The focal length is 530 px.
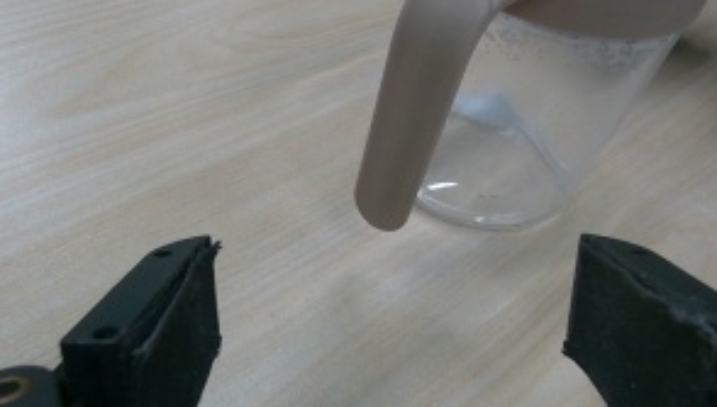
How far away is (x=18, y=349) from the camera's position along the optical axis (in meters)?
0.13

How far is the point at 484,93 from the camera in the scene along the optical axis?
0.485 feet

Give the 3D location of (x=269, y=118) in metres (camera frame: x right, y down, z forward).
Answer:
(-0.035, -0.033, 0.210)

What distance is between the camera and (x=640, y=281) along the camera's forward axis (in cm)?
7.9

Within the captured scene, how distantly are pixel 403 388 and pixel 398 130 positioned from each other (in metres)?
0.07

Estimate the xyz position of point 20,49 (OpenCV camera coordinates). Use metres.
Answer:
(-0.137, -0.062, 0.215)

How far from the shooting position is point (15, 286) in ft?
0.48

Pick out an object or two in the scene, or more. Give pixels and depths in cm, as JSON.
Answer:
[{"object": "jar", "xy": [518, 93], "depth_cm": 14.5}]

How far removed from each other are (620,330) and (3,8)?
0.27 meters

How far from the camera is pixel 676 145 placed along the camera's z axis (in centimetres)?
23.5

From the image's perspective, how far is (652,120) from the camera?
24.5cm

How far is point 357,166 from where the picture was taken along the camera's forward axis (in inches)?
7.78

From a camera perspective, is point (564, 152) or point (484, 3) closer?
point (484, 3)

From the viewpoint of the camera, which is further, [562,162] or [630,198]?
[630,198]

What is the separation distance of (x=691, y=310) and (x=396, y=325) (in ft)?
0.31

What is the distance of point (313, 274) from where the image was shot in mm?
164

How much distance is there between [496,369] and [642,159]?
0.420 ft

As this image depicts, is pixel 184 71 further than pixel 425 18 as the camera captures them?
Yes
